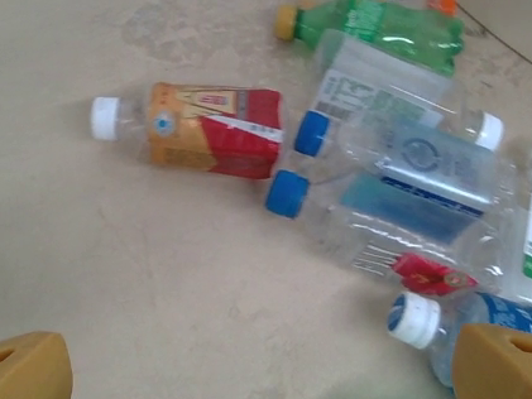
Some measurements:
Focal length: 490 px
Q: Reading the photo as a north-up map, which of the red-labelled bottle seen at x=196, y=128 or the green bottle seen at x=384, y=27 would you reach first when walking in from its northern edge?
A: the green bottle
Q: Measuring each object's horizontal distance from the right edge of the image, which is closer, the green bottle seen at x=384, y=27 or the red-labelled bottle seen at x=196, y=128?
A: the green bottle
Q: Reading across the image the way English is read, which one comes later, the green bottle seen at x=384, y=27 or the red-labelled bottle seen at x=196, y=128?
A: the green bottle
